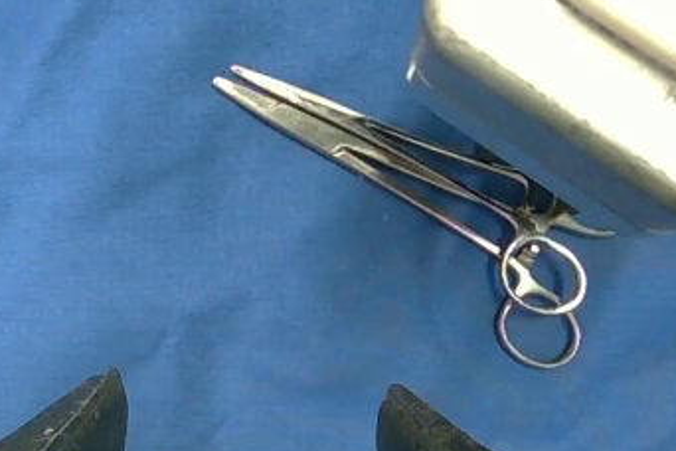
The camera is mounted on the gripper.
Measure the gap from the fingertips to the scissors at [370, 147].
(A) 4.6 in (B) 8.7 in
(A)
